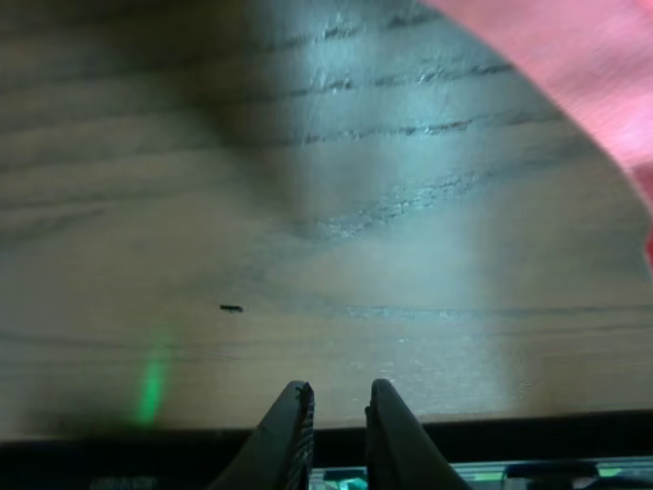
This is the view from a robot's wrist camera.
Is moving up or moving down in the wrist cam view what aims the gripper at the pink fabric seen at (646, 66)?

up

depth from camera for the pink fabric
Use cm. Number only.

6.3

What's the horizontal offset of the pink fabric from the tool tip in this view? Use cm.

4.6 right

